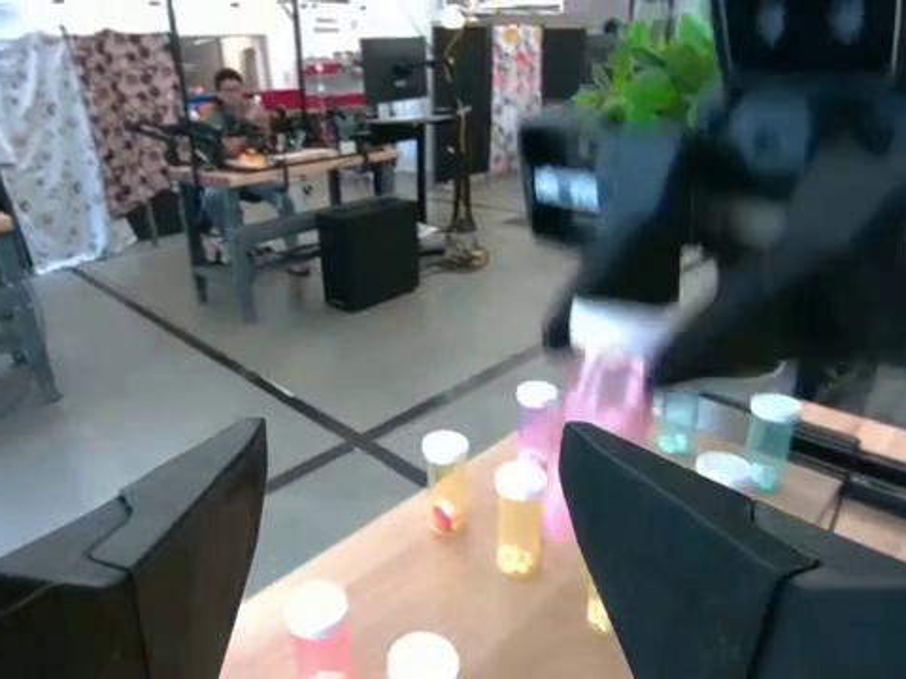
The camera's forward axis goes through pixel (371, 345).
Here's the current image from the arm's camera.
(1) In cm, what is the displacement from the camera's optical center to the pink bottle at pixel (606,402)? Use the axes x forward, y right, z up.
Solution: (15.7, 6.1, -1.5)
